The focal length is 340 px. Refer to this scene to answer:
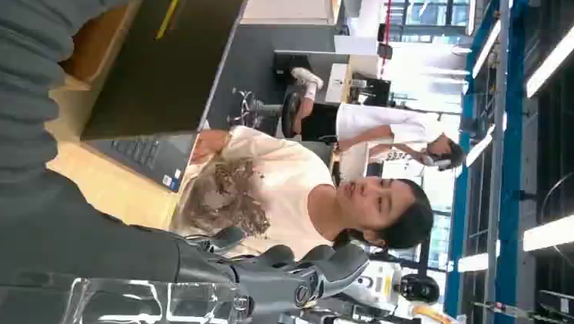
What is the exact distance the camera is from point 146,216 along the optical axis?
2.030 ft

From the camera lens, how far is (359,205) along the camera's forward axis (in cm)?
86.0

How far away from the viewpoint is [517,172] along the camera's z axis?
4135 millimetres

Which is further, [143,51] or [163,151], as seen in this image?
[163,151]

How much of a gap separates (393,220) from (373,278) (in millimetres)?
1329

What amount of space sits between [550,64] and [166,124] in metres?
3.791

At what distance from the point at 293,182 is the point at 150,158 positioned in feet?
1.650

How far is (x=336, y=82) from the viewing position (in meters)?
3.023

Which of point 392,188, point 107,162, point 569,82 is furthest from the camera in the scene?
point 569,82

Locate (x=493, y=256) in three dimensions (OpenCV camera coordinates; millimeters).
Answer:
(2420, 1113, 3896)

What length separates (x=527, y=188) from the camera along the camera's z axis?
4040 millimetres

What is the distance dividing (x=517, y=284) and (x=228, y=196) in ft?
13.440

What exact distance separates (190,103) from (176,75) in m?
0.055

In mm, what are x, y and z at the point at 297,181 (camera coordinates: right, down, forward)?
(32, 59, 1012)

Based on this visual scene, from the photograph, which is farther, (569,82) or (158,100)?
(569,82)

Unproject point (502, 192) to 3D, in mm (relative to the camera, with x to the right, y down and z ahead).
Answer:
(2659, 385, 4114)

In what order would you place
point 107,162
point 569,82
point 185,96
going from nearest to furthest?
point 185,96 < point 107,162 < point 569,82

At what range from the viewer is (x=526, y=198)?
3.994 m

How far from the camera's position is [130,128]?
0.373m

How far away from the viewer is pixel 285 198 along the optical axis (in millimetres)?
1003

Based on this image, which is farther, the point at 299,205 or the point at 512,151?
the point at 512,151

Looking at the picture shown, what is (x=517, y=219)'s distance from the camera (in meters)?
4.010

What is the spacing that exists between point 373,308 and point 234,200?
4.621 feet
